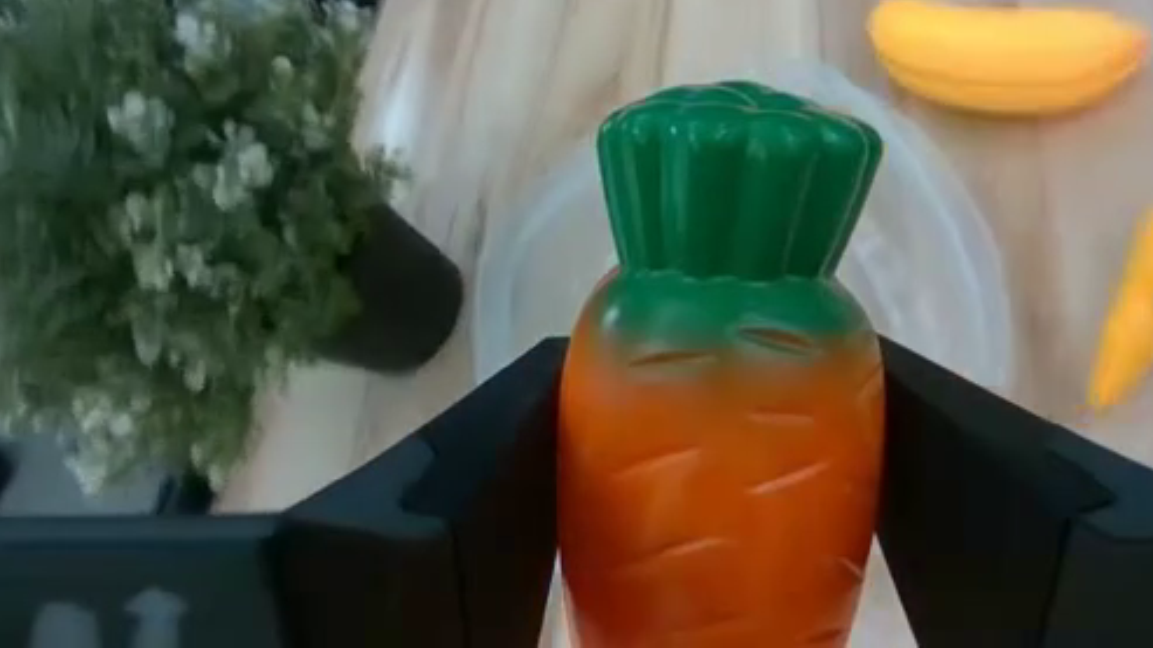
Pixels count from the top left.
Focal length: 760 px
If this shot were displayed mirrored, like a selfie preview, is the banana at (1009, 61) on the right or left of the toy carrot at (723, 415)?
Left.
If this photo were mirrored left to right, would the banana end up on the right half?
No.
